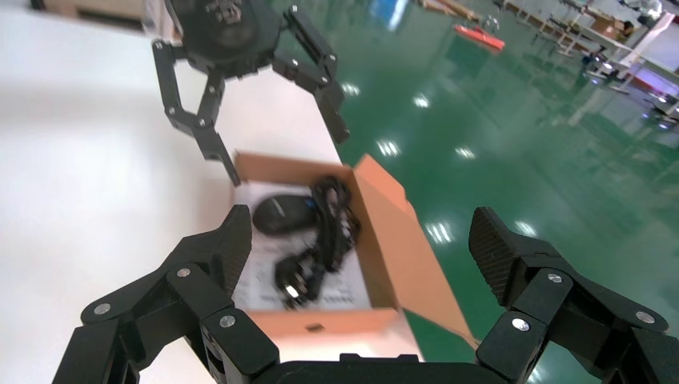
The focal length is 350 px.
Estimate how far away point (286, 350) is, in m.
0.353
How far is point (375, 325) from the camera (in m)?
0.381
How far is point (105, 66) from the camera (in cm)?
59.9
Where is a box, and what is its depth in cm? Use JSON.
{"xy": [402, 291], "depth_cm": 41.0}
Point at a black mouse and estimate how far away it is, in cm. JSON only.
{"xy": [283, 215], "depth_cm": 44.5}
